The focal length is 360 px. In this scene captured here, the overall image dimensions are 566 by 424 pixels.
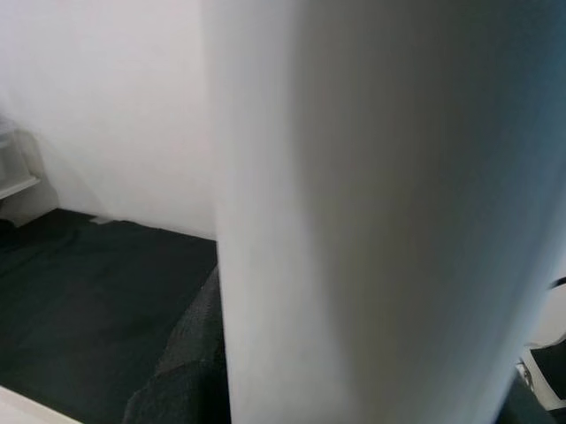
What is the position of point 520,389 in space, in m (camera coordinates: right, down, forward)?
(0.041, 0.031, 0.063)

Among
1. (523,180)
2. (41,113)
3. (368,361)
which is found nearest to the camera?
(368,361)

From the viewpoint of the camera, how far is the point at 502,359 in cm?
7.2

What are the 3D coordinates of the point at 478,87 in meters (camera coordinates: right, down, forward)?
(0.038, -0.025, 0.072)

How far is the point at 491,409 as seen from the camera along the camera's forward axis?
64mm

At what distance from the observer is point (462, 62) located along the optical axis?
0.072 m

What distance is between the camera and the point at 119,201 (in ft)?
2.837

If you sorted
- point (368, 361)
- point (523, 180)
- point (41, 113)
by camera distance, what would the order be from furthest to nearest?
point (41, 113)
point (523, 180)
point (368, 361)

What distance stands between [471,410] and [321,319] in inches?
1.28

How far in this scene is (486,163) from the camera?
7.3cm

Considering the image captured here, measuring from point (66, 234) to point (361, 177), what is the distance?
36.60 inches

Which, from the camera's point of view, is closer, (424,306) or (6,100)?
(424,306)

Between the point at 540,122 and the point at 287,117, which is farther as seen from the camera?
the point at 287,117

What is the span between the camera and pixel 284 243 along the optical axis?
0.077 metres

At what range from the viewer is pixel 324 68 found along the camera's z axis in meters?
0.115

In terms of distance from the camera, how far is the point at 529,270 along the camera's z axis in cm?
8.3

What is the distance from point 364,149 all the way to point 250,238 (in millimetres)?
32

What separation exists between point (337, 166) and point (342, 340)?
0.126 ft

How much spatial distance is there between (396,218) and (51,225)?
100.1 cm

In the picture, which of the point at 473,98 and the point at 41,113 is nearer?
the point at 473,98

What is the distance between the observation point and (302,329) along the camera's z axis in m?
0.071

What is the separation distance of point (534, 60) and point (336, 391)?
0.252ft

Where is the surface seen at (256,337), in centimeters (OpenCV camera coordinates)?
(-0.6, 2.5, 7.2)
